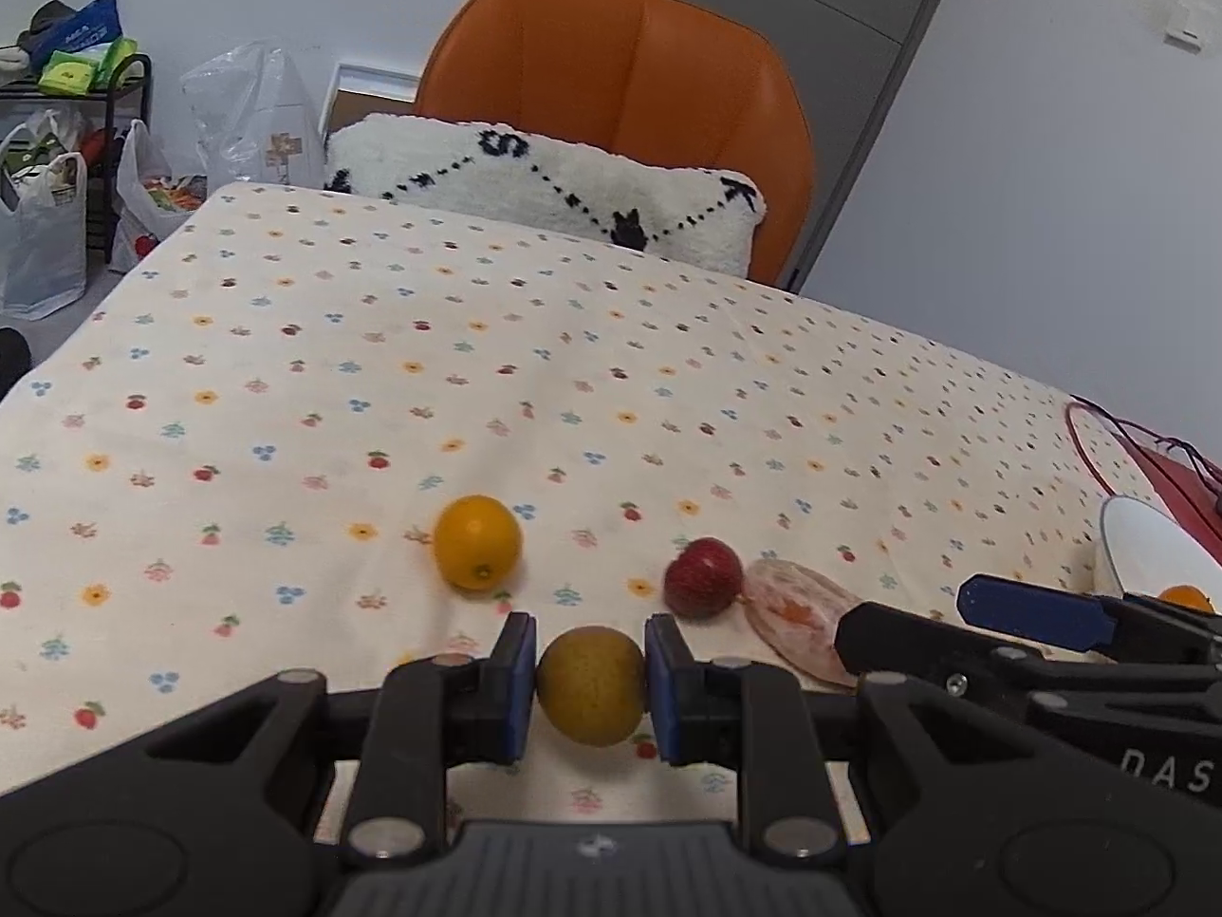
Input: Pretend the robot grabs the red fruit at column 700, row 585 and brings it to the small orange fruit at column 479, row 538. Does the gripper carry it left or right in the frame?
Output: left
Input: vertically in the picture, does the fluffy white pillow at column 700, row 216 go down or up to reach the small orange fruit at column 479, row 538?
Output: down
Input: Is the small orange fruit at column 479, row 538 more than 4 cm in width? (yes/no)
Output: no
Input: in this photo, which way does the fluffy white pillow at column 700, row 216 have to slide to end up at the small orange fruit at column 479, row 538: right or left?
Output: left
